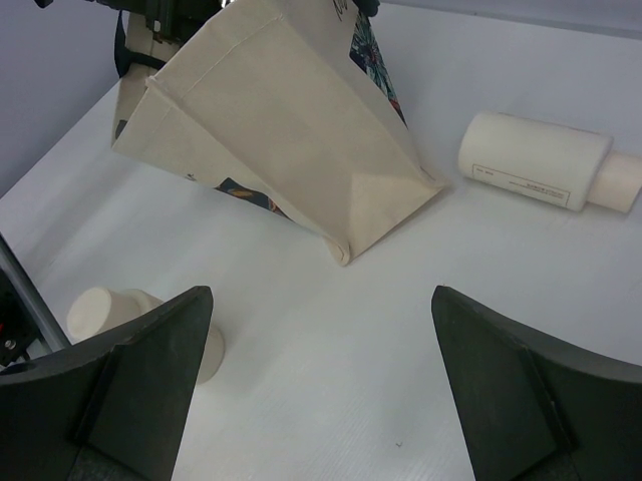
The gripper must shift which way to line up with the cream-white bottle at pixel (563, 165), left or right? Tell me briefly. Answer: Easy: right.
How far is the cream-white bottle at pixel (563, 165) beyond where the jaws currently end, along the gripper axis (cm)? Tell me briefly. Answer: About 19.0 centimeters, forward only.
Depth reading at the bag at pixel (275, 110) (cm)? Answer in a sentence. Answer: The depth is 34.9 centimeters.
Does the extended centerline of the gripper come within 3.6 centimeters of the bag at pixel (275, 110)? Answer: Nope
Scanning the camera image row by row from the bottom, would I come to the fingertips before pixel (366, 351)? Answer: Nope.
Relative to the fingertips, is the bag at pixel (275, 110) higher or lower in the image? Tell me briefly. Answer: The bag at pixel (275, 110) is higher in the image.
